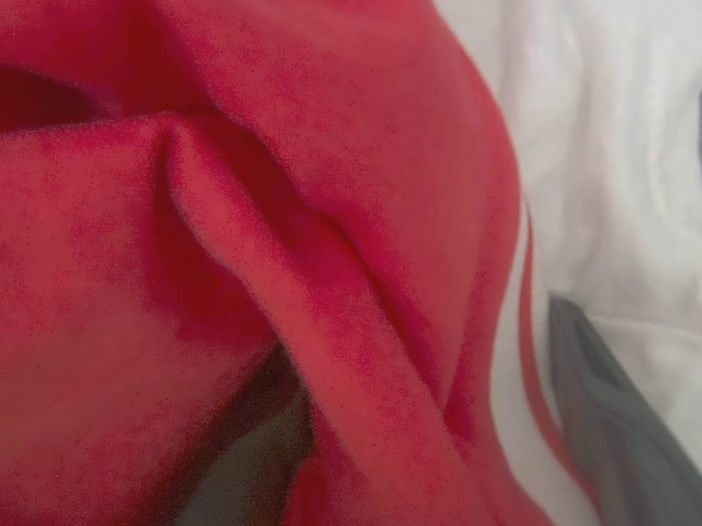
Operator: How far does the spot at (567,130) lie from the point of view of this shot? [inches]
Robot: 3.7 in.
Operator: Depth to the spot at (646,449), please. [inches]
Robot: 2.5 in.
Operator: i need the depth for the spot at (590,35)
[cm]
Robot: 9.4 cm.
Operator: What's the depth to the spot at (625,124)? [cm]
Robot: 8.9 cm.
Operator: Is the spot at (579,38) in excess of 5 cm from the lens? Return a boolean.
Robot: True
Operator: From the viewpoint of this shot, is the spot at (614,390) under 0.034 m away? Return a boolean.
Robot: False
